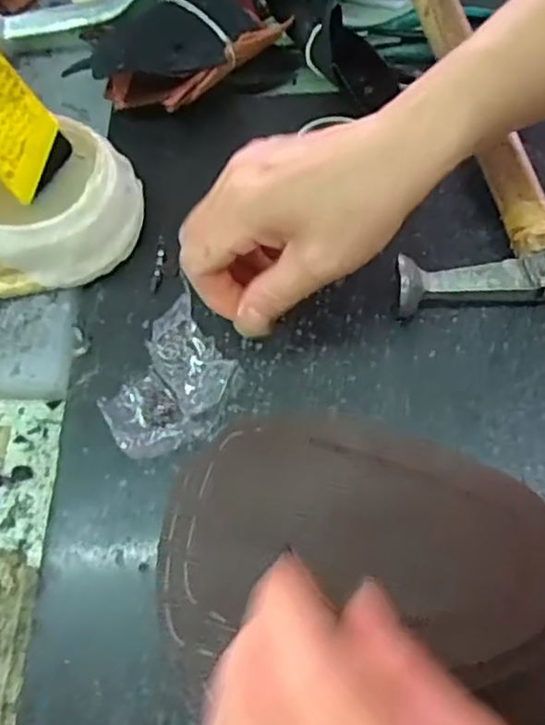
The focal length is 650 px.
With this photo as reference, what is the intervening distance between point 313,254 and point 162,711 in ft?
0.66

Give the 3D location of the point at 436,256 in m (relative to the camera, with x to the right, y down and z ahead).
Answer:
(0.090, -0.058, 0.346)

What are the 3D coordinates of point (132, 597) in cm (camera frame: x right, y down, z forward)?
(-6.1, 10.5, 30.6)

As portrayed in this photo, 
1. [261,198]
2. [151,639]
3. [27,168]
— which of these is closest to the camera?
[261,198]

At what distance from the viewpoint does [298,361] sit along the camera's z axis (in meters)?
0.34

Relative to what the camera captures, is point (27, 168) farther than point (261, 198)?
Yes

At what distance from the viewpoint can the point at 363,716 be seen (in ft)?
0.50

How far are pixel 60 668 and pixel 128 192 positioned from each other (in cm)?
23.5

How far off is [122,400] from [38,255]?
0.280 feet

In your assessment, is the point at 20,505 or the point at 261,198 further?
the point at 20,505

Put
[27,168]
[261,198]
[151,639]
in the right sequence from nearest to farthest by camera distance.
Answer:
[261,198] < [151,639] < [27,168]

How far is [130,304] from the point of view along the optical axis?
35.9 cm

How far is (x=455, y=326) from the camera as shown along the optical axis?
1.082 feet

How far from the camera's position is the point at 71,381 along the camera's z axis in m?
0.35

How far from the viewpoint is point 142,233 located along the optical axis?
374mm

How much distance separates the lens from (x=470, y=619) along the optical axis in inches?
10.67

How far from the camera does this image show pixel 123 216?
35.7 centimetres

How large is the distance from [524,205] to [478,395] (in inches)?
4.03

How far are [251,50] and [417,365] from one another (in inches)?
8.68

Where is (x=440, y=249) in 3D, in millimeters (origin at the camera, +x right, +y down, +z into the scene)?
(93, -62, 347)

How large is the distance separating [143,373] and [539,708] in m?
0.23

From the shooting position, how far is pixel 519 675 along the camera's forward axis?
26.2 cm
